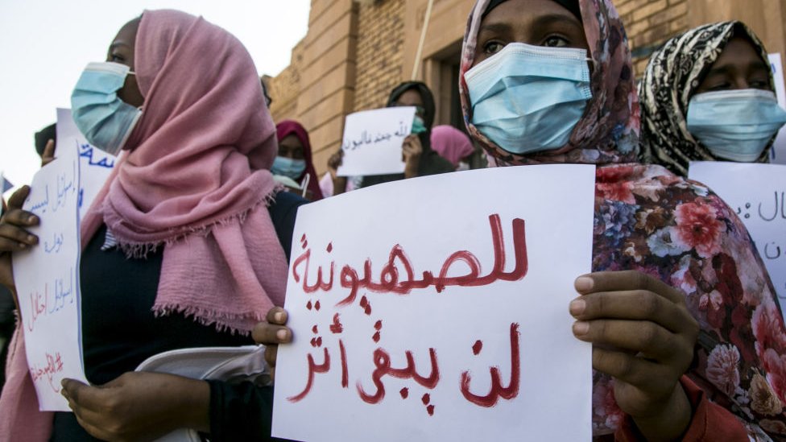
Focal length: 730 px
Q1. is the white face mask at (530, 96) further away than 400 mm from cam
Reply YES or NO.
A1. YES

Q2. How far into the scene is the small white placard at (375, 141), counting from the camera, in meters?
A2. Roughly 2.274 m from the viewpoint.

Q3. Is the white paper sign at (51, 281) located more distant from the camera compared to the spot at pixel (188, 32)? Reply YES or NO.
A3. NO

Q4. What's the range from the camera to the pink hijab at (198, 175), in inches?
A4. Looks like 42.0 in.

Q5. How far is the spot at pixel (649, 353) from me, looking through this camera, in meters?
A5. Roughly 0.647 m.

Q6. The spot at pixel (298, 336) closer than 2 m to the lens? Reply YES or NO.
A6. YES

